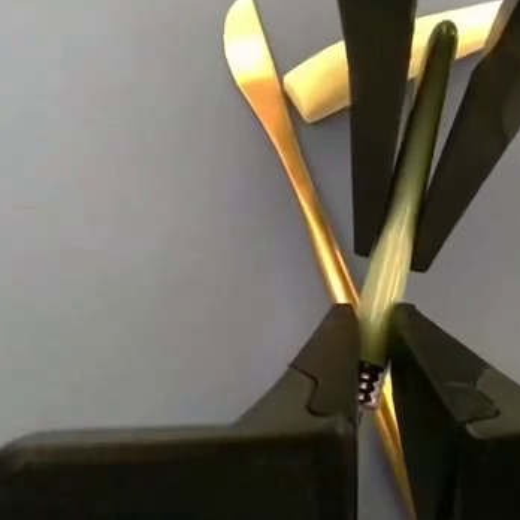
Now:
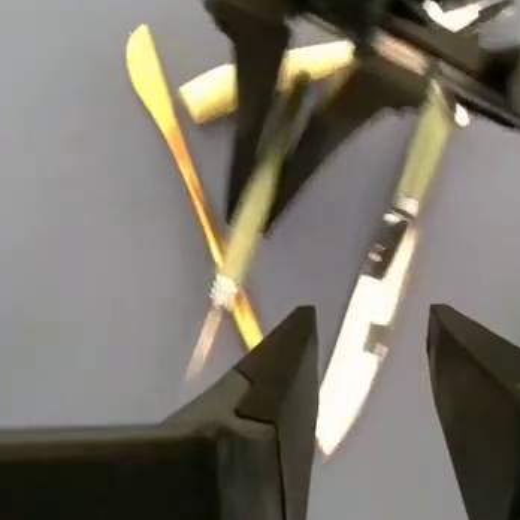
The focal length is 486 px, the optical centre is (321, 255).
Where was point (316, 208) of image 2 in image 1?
[495, 241]
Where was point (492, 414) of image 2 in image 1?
on the gripper
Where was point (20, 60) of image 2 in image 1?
[87, 50]
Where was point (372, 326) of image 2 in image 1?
out of view
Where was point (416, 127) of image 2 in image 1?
out of view
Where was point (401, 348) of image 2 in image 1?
out of view
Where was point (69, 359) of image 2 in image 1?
hidden
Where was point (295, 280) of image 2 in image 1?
hidden
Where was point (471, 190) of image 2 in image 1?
out of view
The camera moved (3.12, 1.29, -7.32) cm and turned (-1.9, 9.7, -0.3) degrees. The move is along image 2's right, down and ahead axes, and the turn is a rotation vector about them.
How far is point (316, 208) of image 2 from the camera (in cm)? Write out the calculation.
In image 1: (495, 241)
Lens distortion: small
Corrected for the turn = (495, 241) rotated by (1.9, -9.7, 0.3) degrees = (407, 226)
Parallax in x = 407 - 316 = 91 px
Pixels from centre = 407 - 321 = 86 px
Depth = (focal length * move right - pixels from centre * move ahead) / parallax = (486 * 3.12 - 86 * (-7.32)) / 91 = (1516.32 - (-629.52)) / 91 = 2145.84 / 91 = 23.6 cm
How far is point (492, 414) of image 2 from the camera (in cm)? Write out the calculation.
In image 1: it moves with the camera, so can't triangulate
Estimated depth ~ 7.2 cm
